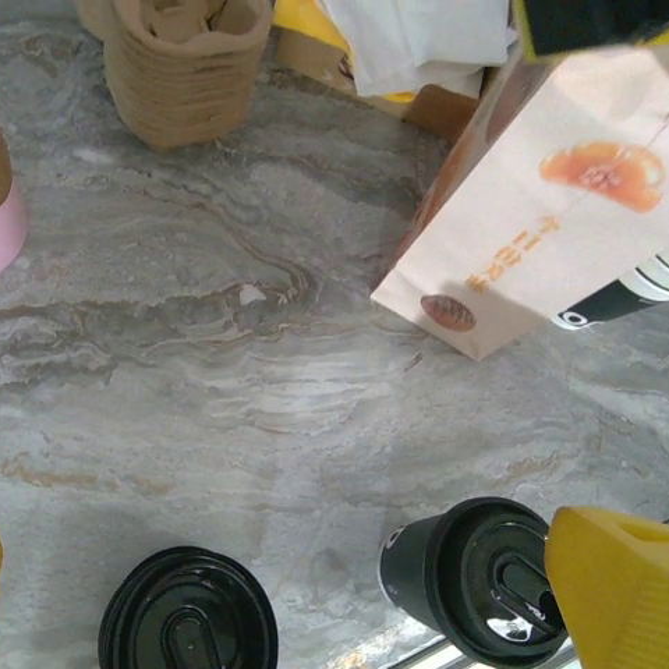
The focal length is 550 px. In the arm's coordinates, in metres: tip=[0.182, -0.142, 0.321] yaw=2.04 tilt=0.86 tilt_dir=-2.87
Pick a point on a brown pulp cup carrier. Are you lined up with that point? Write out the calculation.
Brown pulp cup carrier: pixel (181, 59)
Where the gripper would land if lowered vertically: (177, 553)
Error right in the image ≈ -0.020 m
Error up in the image ≈ 0.298 m
Image right, in the arm's axes = (cos(yaw), sin(yaw)) = (cos(2.04), sin(2.04)) = (-0.452, 0.892)
Image up, in the arm's axes = (-sin(yaw), cos(yaw)) = (-0.892, -0.452)
Move = error right · image right + error up · image up = -0.020 · (-0.452, 0.892) + 0.298 · (-0.892, -0.452) = (-0.257, -0.153) m
New position = tip + move = (0.182, -0.142) + (-0.257, -0.153) = (-0.075, -0.295) m
Distance to move = √((-0.257)² + (-0.153)²) = 0.299 m
Lined up (within 0.02 m)? 0.299 ≥ 0.02, so no
